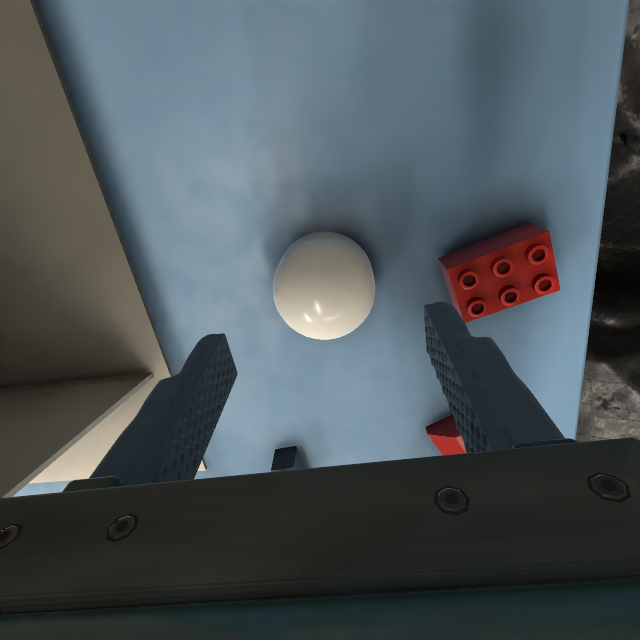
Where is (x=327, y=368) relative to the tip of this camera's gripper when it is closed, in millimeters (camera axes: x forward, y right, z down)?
(85, 2, 22)

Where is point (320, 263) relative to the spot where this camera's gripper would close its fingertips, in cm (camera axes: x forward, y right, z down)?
(2.3, -0.2, -3.4)

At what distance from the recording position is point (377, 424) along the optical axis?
0.255 m

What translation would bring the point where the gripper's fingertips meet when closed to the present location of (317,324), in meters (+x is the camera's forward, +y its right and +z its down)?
(0.030, -0.003, -0.006)

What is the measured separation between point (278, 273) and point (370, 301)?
0.153 ft

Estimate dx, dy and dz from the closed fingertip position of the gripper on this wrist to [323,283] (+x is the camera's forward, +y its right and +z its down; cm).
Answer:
(2.2, -0.1, -2.5)

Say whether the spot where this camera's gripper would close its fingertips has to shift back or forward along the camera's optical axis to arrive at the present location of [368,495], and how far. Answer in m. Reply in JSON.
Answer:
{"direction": "back", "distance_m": 0.094}

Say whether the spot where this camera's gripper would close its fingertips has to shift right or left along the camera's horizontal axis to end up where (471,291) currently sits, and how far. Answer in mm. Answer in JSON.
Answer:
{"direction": "right", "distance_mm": 73}

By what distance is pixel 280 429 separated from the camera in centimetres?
26.1

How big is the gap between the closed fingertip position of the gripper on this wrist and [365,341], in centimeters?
8.0

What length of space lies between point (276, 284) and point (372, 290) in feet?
0.153

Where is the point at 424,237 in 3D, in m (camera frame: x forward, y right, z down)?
(0.200, 0.054, -0.043)

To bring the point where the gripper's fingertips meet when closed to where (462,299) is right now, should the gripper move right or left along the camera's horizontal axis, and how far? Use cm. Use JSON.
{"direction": "right", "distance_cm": 6.9}

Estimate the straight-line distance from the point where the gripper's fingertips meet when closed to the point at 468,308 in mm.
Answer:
82

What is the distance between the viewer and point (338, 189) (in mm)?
191

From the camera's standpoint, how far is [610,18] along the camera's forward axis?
0.157 m

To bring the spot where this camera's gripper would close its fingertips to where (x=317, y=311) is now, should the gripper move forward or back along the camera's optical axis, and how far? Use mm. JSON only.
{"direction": "forward", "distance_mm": 26}

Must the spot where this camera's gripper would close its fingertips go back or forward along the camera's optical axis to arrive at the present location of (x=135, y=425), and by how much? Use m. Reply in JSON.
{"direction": "back", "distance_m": 0.046}

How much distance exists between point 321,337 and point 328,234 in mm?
52

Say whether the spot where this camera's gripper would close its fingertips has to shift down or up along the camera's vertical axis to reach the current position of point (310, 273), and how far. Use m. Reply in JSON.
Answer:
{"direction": "up", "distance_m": 0.029}
